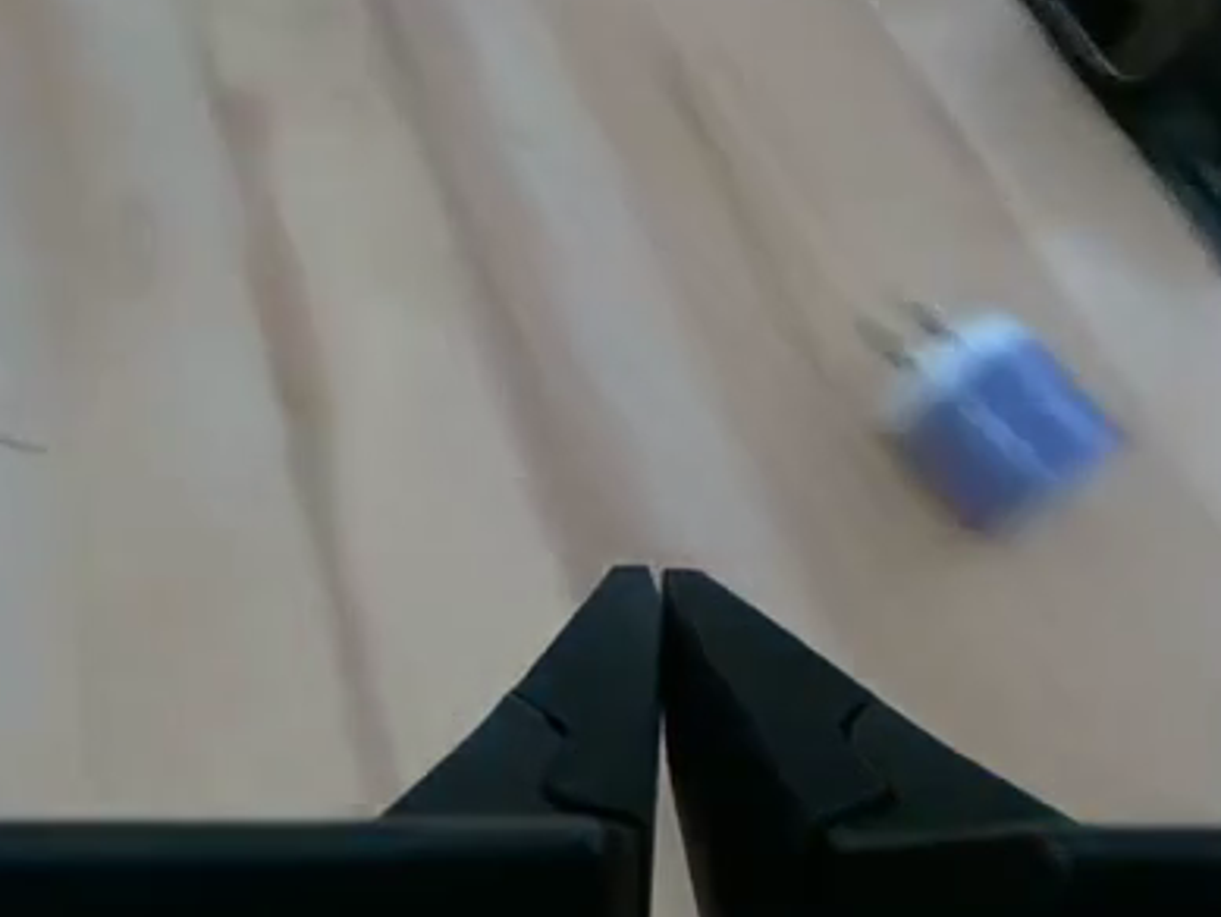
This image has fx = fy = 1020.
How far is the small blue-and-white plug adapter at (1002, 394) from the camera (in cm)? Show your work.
Physical size ≈ 3.5 cm
Edge pixels: (921, 477), (1047, 350)
Size in the image = √((1047 - 921)² + (477 - 350)²) = 179 px
Distance = focal length × physical size / size in the image = 1020 × 3.5 / 179 = 19.9 cm
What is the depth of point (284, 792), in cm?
18.0
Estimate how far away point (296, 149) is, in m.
0.254
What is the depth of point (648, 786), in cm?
6.4
